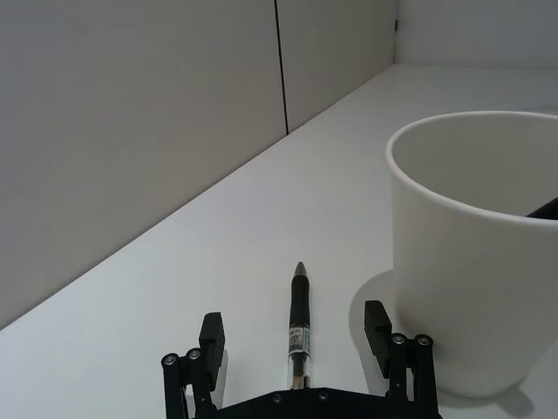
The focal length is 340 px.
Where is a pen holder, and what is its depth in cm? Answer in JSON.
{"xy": [472, 271], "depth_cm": 10.7}
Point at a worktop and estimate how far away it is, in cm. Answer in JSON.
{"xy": [261, 218], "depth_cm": 30.7}
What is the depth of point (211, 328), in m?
0.167
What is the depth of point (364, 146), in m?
0.413
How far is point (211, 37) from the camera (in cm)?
31.5
